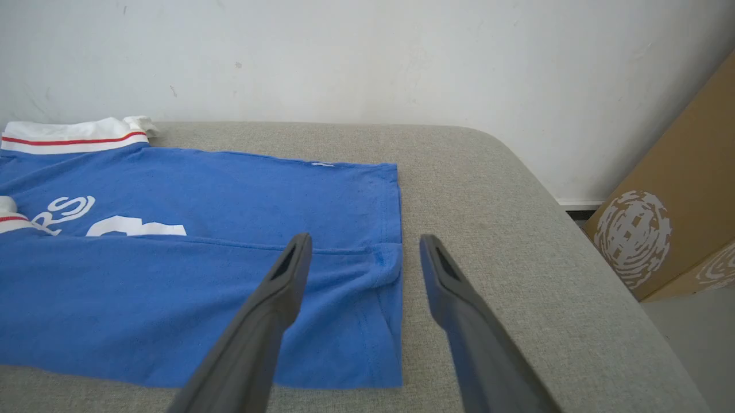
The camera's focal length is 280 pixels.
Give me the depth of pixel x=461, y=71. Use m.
0.519
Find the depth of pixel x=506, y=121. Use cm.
59.5
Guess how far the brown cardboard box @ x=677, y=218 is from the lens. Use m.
0.561
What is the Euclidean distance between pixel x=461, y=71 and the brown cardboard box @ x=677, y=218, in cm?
55.2
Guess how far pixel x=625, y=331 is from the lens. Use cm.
23.1
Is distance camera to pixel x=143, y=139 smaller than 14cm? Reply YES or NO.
NO.
